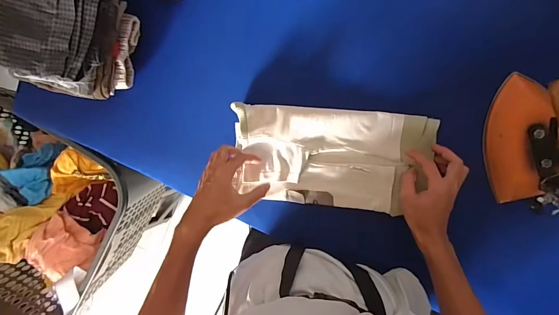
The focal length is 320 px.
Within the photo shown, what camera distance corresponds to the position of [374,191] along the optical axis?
21.12 inches

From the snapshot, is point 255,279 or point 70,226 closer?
point 255,279

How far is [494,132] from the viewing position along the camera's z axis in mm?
505

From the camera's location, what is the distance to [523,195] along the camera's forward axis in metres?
0.49

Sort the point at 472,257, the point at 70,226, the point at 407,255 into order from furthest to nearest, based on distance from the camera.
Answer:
1. the point at 70,226
2. the point at 407,255
3. the point at 472,257

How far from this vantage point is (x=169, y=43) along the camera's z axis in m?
0.59

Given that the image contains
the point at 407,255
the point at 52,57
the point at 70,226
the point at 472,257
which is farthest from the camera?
the point at 70,226

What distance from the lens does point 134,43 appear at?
1.834ft

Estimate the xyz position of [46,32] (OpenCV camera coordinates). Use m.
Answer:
(-0.342, -0.183, 0.469)

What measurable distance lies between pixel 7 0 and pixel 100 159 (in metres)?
0.28

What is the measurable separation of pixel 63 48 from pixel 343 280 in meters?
0.53

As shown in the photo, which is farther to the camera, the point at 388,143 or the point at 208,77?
the point at 208,77

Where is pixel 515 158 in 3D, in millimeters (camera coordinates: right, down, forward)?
(367, 2, 493)

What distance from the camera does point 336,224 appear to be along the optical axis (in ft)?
2.22

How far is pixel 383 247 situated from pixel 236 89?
455mm

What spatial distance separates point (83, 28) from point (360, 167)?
476mm

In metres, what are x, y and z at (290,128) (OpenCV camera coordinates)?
(0.019, -0.048, 0.538)

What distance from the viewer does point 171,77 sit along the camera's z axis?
24.42 inches

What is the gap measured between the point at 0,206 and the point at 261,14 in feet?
2.43

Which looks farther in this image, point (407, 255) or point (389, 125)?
point (407, 255)

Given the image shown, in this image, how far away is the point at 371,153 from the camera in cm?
53.2

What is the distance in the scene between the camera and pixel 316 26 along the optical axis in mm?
679

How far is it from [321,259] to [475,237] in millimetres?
281
